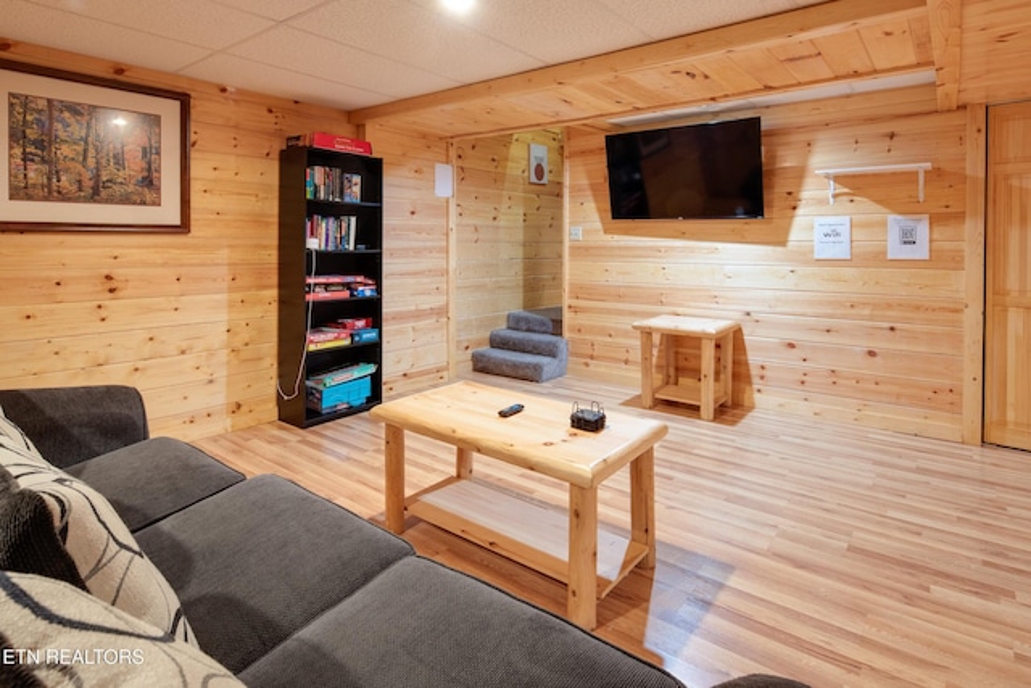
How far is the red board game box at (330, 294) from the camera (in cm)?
406.4
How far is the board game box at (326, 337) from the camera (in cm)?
416.6
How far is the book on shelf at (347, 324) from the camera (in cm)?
434.4
